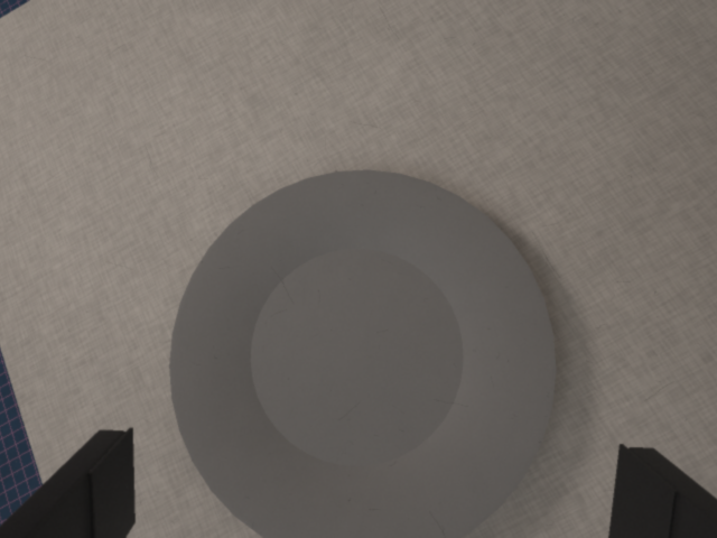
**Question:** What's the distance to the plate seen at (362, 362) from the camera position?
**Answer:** 30.2 centimetres

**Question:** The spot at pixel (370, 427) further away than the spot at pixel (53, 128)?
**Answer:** Nope

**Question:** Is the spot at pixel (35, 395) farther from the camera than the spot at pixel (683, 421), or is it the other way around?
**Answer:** The spot at pixel (35, 395)

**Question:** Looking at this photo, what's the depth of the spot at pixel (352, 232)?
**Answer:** 31.7 centimetres

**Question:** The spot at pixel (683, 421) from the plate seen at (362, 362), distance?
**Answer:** 17.4 centimetres

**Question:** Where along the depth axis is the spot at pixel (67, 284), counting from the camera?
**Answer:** 34.4 centimetres

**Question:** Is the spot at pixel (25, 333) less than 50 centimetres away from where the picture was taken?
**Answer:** Yep

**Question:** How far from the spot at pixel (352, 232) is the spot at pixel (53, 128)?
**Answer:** 24.7 centimetres

